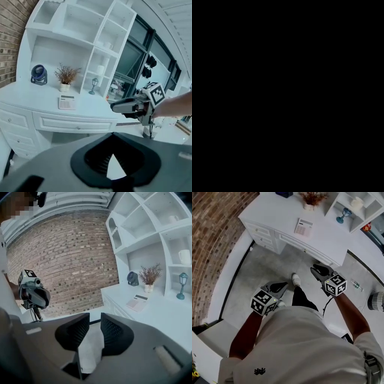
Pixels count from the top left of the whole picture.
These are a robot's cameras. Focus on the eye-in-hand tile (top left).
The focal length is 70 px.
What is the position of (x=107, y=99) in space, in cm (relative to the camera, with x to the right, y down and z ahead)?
(24.5, 8.3, 163.8)

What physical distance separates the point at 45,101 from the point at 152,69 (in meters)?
2.40

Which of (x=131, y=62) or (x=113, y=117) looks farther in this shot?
(x=131, y=62)

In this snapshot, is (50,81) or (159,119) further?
(159,119)

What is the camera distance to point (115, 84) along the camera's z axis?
1631mm

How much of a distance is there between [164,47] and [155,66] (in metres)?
0.77

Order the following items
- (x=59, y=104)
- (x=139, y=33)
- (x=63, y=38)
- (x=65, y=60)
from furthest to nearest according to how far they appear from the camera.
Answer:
(x=139, y=33)
(x=65, y=60)
(x=63, y=38)
(x=59, y=104)

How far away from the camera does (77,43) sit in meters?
0.72

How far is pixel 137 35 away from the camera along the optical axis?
126.2 cm

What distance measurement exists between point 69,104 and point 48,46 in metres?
0.80

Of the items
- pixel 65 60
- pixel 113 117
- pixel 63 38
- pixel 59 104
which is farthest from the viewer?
pixel 65 60

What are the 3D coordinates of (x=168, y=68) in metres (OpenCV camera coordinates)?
(2.584, -1.070, 1.855)

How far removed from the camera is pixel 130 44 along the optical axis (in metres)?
1.31

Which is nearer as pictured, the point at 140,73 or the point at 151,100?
the point at 151,100

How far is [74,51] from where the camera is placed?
0.85 m

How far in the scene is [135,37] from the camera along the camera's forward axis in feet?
4.20

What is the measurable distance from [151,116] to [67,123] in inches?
18.97

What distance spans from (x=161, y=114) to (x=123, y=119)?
5.267 ft

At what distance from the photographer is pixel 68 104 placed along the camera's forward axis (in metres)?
0.52

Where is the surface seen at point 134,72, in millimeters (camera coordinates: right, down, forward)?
(920, -586, 1572)

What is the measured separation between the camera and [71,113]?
1.515ft

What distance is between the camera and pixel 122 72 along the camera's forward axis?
1.59 meters

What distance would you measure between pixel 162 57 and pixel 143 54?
1042 mm
